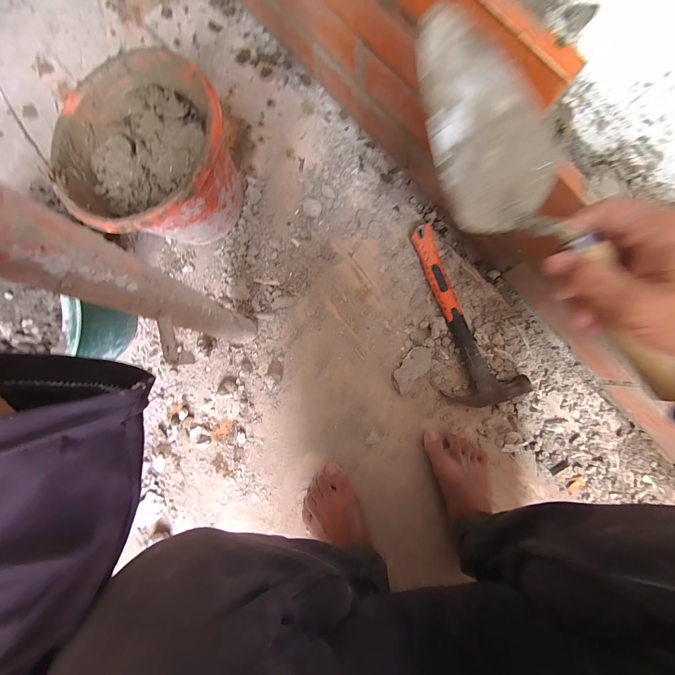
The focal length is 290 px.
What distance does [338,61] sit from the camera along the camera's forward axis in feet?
1.487

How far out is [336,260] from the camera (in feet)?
1.676

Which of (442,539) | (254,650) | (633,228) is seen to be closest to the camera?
(254,650)

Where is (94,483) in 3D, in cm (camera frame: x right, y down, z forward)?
(-12.6, 7.6, 14.9)

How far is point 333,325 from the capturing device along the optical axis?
50.6 centimetres

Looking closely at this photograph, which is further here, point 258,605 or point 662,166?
point 662,166

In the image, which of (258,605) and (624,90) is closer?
(258,605)

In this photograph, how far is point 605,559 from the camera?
6.99 inches

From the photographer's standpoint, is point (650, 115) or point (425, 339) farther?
point (425, 339)

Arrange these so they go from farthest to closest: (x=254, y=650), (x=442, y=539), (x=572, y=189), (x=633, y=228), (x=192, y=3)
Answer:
(x=192, y=3) → (x=442, y=539) → (x=572, y=189) → (x=633, y=228) → (x=254, y=650)

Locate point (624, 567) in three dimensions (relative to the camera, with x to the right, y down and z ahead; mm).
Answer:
(164, 131, 164)

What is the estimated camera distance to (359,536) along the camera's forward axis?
43.5cm

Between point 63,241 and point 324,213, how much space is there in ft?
1.394

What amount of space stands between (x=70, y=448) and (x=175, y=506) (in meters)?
0.472

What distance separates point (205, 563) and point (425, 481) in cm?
40.0

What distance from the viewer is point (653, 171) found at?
26.6 centimetres

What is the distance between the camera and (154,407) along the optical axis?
51.5 cm

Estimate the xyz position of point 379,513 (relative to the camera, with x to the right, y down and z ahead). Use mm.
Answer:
(71, 299, 486)

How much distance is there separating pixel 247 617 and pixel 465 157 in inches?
13.08

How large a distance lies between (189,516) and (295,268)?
0.475 meters

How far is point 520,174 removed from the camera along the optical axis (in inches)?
8.98

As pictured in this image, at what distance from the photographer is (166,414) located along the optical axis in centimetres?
51.6

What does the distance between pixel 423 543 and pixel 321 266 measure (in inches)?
19.86
